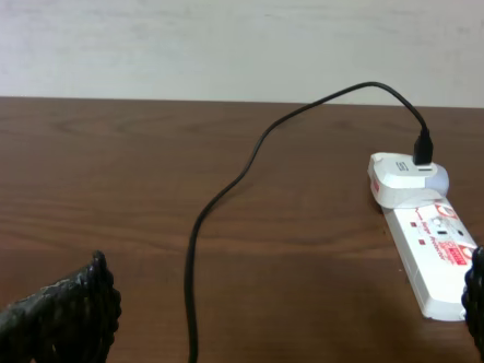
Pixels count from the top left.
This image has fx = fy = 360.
1. Quick check: width of the socket? In cm, please. Roughly is fine.
6 centimetres.
2. Estimate the camera's range to the socket. In cm, please. Roughly is fine.
30 centimetres.
3. length the socket please
In cm, please. Roughly is fine.
10 centimetres.
